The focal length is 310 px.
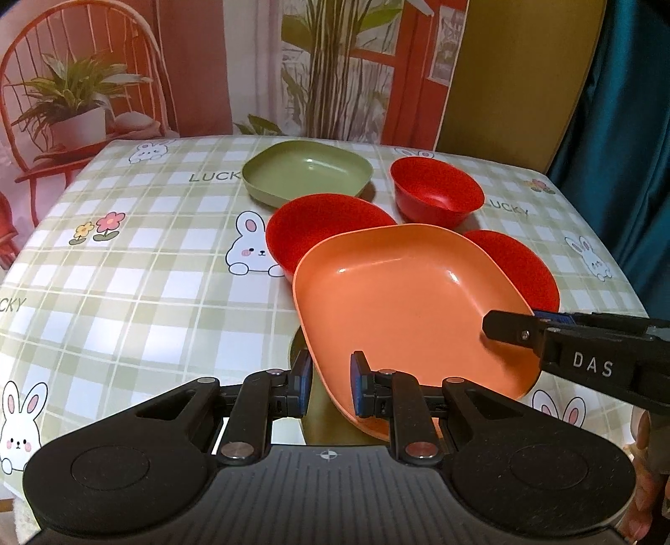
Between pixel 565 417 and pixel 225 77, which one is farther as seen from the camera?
pixel 225 77

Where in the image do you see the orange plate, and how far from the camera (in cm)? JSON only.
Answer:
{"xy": [411, 310], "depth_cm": 19.1}

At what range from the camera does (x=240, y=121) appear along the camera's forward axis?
496 mm

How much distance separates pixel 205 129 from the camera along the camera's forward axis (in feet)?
1.63

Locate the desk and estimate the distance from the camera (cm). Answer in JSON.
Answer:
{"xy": [125, 268], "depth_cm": 26.0}

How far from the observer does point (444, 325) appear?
184 mm

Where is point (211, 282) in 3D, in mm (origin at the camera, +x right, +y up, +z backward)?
(-106, -10, -261)

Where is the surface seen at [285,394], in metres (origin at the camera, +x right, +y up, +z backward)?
(-0.014, -0.039, -0.092)

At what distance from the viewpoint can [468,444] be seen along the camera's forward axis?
0.178 ft

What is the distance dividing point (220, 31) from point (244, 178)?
0.28 meters

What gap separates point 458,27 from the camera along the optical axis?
0.37 meters

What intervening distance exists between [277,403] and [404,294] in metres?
0.13

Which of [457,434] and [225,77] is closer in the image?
[457,434]

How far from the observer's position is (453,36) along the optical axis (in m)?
0.38

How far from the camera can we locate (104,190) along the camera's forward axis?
369 mm

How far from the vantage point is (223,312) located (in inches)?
9.45

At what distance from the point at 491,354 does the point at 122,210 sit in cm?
43.2

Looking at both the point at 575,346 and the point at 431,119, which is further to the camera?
the point at 431,119

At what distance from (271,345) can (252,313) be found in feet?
0.11
